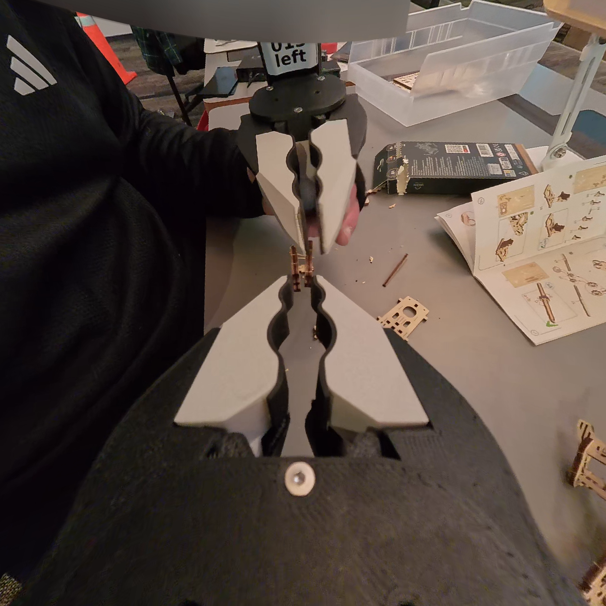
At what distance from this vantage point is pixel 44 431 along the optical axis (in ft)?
0.523

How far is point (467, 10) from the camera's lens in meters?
0.533

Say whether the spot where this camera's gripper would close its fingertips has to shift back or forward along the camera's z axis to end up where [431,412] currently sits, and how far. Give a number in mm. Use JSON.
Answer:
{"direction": "back", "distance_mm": 87}

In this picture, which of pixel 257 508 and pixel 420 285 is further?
pixel 420 285

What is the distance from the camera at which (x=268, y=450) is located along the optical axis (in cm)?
20.4

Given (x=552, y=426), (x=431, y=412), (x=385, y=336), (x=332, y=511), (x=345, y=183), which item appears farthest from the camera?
(x=552, y=426)

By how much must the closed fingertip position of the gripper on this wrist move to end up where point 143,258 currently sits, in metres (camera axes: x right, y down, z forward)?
(-0.141, -0.024, 0.072)

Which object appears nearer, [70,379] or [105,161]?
[70,379]

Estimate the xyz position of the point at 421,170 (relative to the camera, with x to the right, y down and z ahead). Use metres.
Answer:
(0.162, -0.181, 0.348)

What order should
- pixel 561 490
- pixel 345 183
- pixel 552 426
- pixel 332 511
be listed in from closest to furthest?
pixel 332 511, pixel 345 183, pixel 561 490, pixel 552 426

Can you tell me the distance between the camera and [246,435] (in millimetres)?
69

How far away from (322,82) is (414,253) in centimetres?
19.7

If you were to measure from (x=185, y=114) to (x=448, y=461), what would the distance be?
2243 millimetres

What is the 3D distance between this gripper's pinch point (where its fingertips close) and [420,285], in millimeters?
182

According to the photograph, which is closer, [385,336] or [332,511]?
[332,511]

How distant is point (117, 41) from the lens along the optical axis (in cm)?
320.7

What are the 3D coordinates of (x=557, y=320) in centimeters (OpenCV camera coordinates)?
(24.7, 1.7, 24.7)

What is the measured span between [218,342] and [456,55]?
565 mm

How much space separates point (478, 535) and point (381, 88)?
2.046ft

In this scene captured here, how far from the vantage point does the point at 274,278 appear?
301 mm

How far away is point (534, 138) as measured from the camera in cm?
42.1

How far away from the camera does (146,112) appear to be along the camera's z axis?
11.61 inches

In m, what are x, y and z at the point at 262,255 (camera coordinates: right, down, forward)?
(-0.051, -0.060, 0.321)

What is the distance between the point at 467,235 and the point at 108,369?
0.368 metres

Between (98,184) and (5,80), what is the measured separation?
6.7 centimetres

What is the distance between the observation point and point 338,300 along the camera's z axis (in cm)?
11.0

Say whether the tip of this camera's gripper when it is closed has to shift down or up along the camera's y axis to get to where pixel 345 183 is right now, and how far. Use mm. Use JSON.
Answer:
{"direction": "up", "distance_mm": 56}
